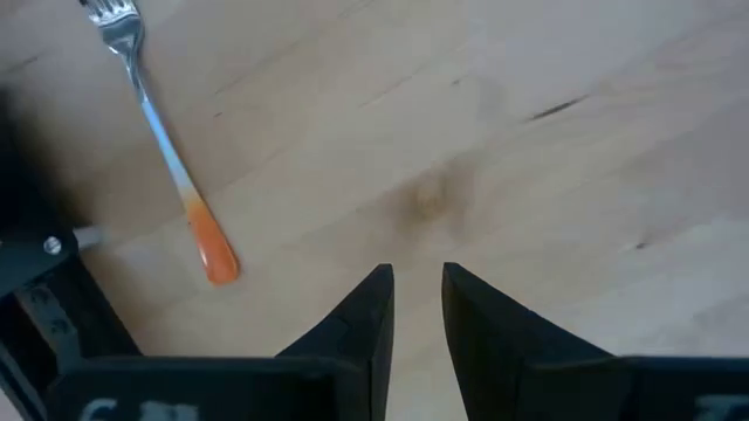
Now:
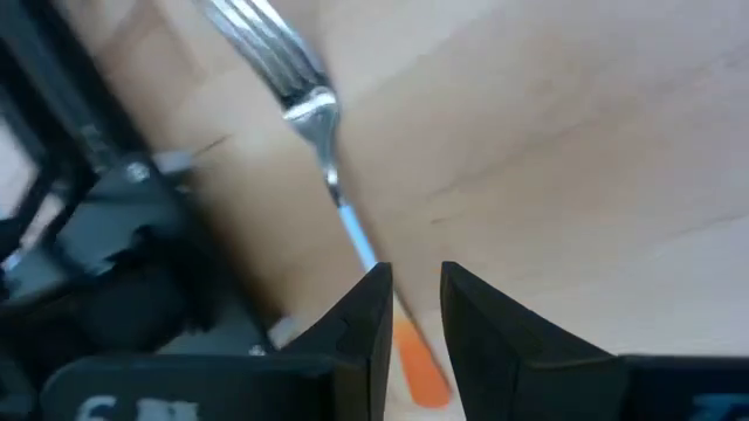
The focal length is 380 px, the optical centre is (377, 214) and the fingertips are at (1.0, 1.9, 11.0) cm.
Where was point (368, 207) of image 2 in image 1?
[168, 107]
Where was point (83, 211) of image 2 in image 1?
out of view
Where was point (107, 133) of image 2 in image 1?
out of view
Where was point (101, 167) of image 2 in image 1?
out of view
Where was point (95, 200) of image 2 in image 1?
out of view
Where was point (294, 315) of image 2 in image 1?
[102, 224]
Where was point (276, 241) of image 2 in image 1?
[84, 150]
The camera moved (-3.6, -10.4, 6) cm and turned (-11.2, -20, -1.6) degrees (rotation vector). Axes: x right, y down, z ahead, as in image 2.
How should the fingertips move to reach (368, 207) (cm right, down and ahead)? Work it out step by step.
In image 1: (168, 107)
Lens distortion: small
Corrected for the turn = (168, 107) rotated by (11.2, 20, 1.6) degrees = (313, 35)
Shift in y = 35 - 207 = -172 px
Pixels from centre = 35 - 214 = -179 px
Depth = (focal length × move down - pixels from centre × move ahead) / shift = (380 × (-10.4) - (-179) × 6) / (-172) = (-3952 - (-1074)) / (-172) = -2878 / (-172) = 16.7 cm
Right of the camera = (x - centre x) × depth / focal length = (368 - 377) × 16.7 / 380 = -0.4 cm
Down from the camera = (y - centre y) × depth / focal length = (207 - 214) × 16.7 / 380 = -0.3 cm
Offset = (right, down, depth) - fingertips = (-0.4, -0.3, 16.7) - (1.0, 1.9, 11.0) = (-1.4, -2.2, 5.7) cm
Between the fingers? no
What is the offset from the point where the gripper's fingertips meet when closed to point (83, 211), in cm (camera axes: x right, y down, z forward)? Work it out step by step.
In image 1: out of view, so can't triangulate
Depth by eye ≈ 19.7 cm
Right of the camera ≈ -15.4 cm
Down from the camera ≈ -0.2 cm
Offset = (right, down, depth) - fingertips = (-15.4, -0.2, 19.7) - (1.0, 1.9, 11.0) = (-16.4, -2.1, 8.7) cm
Between the fingers? no
